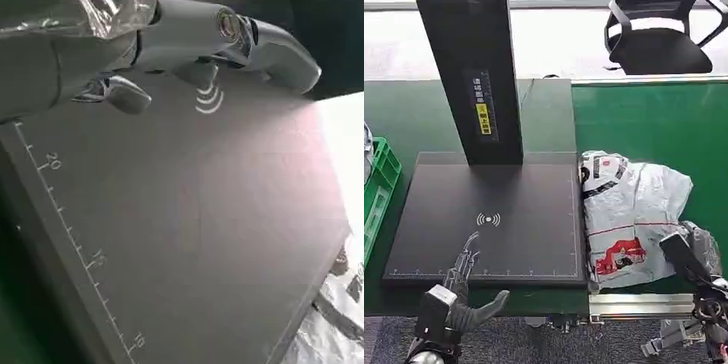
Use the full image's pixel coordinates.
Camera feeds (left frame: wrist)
(1) Looking at this photo, what's the depth of the surface at column 65, row 113 (inches)? A rough figure will do.
Solution: 8
(2) Looking at this photo, what's the depth of the surface at column 290, row 20 (inches)? A rough figure will do.
Solution: 15
(3) Looking at this photo, what's the depth of the surface at column 205, row 94 (inches)? A rough figure will do.
Solution: 11
(4) Looking at this photo, what's the depth of the surface at column 91, row 113 (inches)? A rough figure will do.
Solution: 9
(5) What's the spatial distance between the surface at column 65, row 113 and the surface at column 290, row 20 (inches)? A rough figure will do.
Solution: 10
